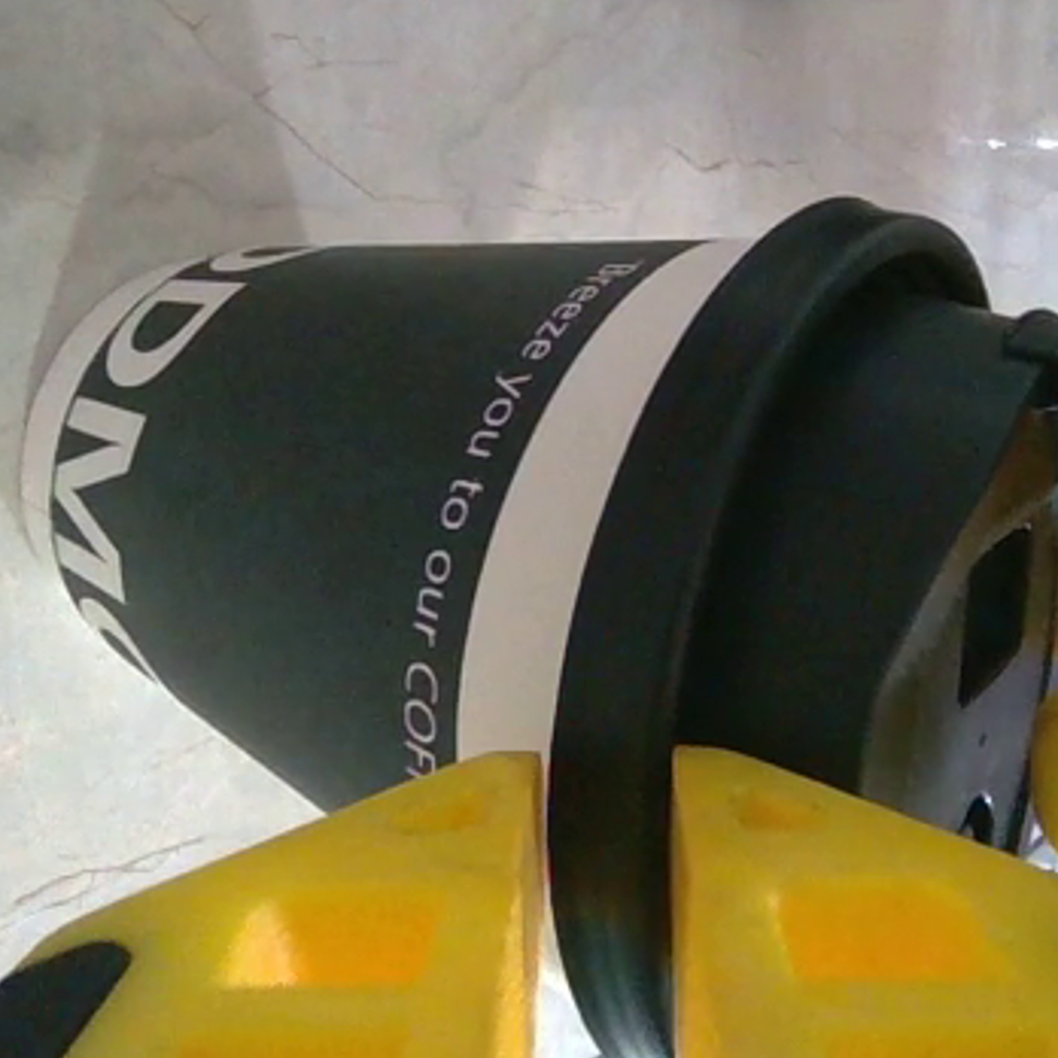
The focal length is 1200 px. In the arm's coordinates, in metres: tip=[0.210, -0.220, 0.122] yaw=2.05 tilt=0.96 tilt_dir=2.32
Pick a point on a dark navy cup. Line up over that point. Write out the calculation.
Dark navy cup: pixel (332, 515)
Where the gripper would land: (419, 743)
Gap right in the picture ≈ 0.009 m (measured parallel to the ground, though from here the point appears left of the landing spot)
Gap up in the picture ≈ 0.015 m
Picture right, in the arm's axes = (cos(yaw), sin(yaw)) = (cos(2.05), sin(2.05)) = (-0.461, 0.887)
Picture up, in the arm's axes = (-sin(yaw), cos(yaw)) = (-0.887, -0.461)
Move = gap right × picture right + gap up × picture up = 0.009 × (-0.461, 0.887) + 0.015 × (-0.887, -0.461) = (-0.017, 0.001) m
Goal = tip + move = (0.210, -0.220) + (-0.017, 0.001) = (0.193, -0.219) m
Length of the move = √((-0.017)² + 0.001²) = 0.017 m
Already lined up (within 0.02 m)? 0.017 < 0.02, so yes
